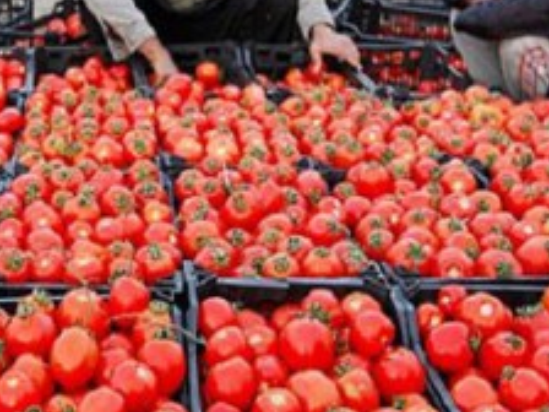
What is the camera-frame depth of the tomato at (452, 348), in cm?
258.0
